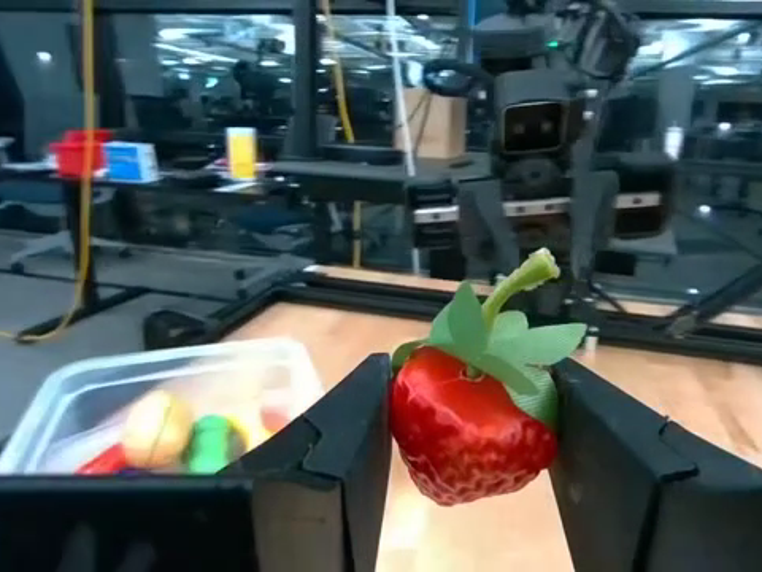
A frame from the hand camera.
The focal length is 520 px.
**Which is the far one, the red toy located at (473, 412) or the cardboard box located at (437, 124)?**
cardboard box

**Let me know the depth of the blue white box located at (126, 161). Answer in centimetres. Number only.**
196.8

